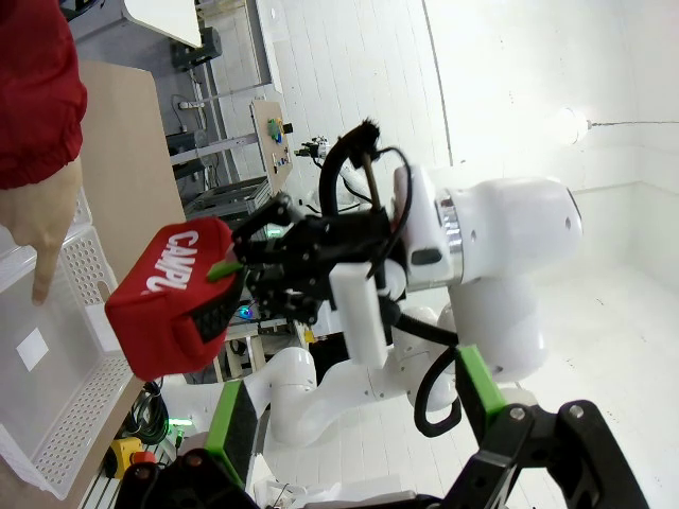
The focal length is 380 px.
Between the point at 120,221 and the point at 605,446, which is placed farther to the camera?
the point at 120,221

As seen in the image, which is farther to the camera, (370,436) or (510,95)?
(510,95)

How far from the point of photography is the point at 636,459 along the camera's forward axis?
1893 mm

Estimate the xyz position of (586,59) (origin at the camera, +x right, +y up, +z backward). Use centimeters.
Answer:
(287.1, 234.5, -341.7)

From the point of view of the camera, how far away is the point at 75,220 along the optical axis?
17.02 inches

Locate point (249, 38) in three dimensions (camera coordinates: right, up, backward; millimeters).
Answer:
(-892, 2173, -3278)

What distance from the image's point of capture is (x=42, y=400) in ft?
1.17

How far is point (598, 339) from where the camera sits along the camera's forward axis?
3256 millimetres

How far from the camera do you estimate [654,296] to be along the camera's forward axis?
347.9 centimetres

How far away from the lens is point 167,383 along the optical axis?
0.87m

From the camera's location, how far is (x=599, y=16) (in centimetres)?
316.5

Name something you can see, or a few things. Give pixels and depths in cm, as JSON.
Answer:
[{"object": "pouch", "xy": [159, 309], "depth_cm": 25.7}]

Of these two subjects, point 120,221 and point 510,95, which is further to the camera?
point 510,95

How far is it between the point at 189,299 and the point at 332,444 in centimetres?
322.2

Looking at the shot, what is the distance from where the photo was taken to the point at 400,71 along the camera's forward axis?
365.6cm

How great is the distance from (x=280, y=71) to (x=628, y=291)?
4771mm

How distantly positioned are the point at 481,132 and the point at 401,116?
0.91 metres

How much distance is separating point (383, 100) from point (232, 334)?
2759mm
